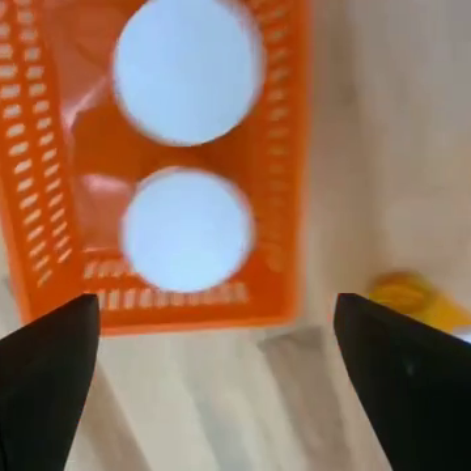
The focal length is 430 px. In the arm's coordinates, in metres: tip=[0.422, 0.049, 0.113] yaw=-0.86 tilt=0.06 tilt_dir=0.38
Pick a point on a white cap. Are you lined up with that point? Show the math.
White cap: at (187, 220)
Where the gripper would land: (210, 258)
Error right in the picture: about -0.008 m
Error up in the picture: about 0.014 m
Picture right, in the arm's axes = (cos(yaw), sin(yaw)) = (cos(-0.86), sin(-0.86)) = (0.652, -0.758)
Picture up, in the arm's axes = (-sin(yaw), cos(yaw)) = (0.758, 0.652)
Move = error right * picture right + error up * picture up = -0.008 * (0.652, -0.758) + 0.014 * (0.758, 0.652) = (0.005, 0.015) m
New position = tip + move = (0.422, 0.049) + (0.005, 0.015) = (0.427, 0.064) m
Distance to move = sqrt(0.005^2 + 0.015^2) = 0.016 m
Lined up (within 0.02 m)? 0.016 < 0.02, so yes
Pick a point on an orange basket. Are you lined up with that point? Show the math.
Orange basket: at (71, 157)
Where the gripper would land: (210, 258)
Error right in the picture: about -0.062 m
Error up in the picture: about 0.029 m
Picture right, in the arm's axes = (cos(yaw), sin(yaw)) = (cos(-0.86), sin(-0.86)) = (0.652, -0.758)
Picture up, in the arm's axes = (-sin(yaw), cos(yaw)) = (0.758, 0.652)
Move = error right * picture right + error up * picture up = -0.062 * (0.652, -0.758) + 0.029 * (0.758, 0.652) = (-0.018, 0.066) m
New position = tip + move = (0.422, 0.049) + (-0.018, 0.066) = (0.404, 0.115) m
Distance to move = sqrt((-0.018)^2 + 0.066^2) = 0.068 m
Lined up (within 0.02 m)? 0.068 >= 0.02, so no
